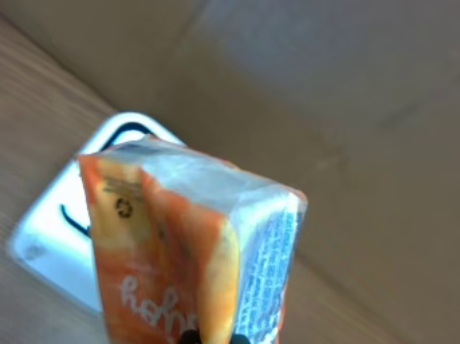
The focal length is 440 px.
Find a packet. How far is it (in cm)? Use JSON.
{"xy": [195, 222], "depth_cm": 8.9}
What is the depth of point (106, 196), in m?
0.104
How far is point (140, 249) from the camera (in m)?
0.104
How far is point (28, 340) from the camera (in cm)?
29.8
